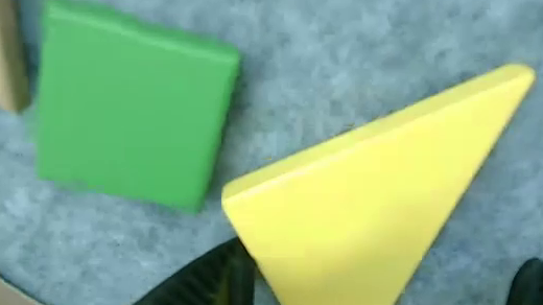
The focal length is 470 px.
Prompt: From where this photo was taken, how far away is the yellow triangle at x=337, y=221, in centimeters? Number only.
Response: 10.0

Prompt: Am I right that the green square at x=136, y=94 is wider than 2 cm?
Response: Yes.

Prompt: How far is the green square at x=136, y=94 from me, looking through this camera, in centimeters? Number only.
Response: 8.5

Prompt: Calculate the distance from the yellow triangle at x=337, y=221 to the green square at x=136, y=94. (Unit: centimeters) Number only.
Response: 4.8

